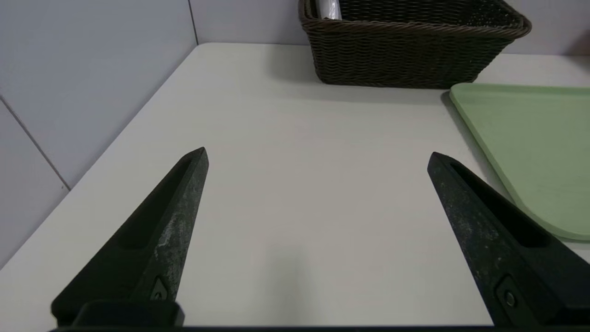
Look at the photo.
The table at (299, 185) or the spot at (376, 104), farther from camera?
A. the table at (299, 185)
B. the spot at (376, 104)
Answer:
B. the spot at (376, 104)
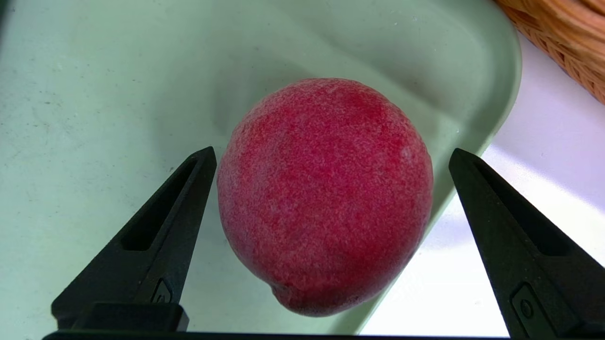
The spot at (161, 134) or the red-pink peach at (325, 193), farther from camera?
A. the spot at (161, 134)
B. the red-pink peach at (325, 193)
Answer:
A. the spot at (161, 134)
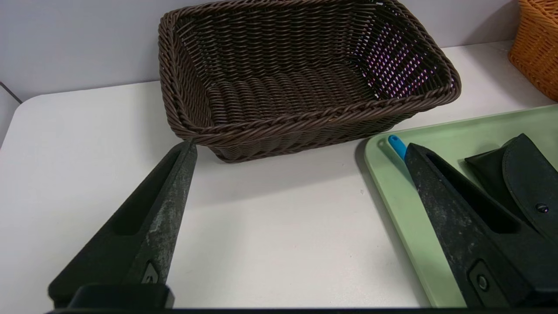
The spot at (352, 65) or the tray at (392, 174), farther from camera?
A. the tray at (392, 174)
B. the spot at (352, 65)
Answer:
B. the spot at (352, 65)
